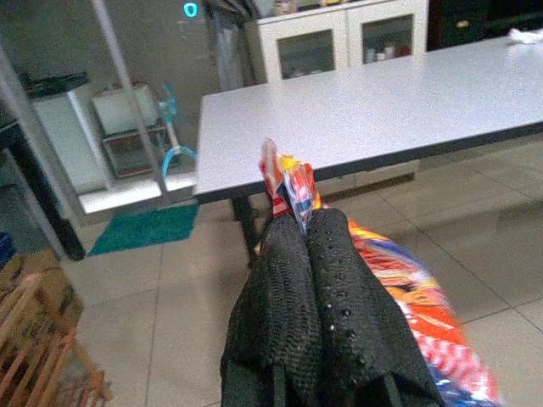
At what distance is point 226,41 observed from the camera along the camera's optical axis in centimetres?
145.8

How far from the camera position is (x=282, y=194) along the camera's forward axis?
0.101m

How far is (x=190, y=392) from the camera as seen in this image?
34.53 inches

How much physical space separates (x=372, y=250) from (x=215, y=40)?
152.8cm

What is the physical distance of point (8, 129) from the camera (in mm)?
1112

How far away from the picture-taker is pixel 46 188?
1264 millimetres

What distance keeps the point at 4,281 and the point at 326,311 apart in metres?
1.076

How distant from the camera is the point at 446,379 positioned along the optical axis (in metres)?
0.081

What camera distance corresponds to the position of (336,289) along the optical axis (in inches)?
2.50

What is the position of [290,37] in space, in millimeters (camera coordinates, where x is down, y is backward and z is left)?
(-591, -1230, -56)

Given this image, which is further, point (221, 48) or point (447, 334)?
point (221, 48)

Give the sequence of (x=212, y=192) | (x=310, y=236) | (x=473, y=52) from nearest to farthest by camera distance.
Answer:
(x=310, y=236) → (x=212, y=192) → (x=473, y=52)

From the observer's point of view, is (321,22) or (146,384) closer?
(146,384)

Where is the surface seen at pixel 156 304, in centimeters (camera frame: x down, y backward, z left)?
(34.3, -114.9, 39.7)

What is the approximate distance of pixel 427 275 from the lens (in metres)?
0.119

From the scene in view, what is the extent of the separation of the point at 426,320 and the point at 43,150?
166.5cm

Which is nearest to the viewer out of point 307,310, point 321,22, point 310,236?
point 307,310

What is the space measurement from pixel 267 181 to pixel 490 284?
1.134 meters

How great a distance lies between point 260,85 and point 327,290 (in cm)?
94.1

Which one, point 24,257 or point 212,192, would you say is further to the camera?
point 24,257

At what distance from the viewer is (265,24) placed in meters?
1.182

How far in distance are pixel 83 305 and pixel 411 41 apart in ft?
5.117

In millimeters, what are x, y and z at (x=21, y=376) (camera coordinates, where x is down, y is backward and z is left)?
(377, -739, 547)
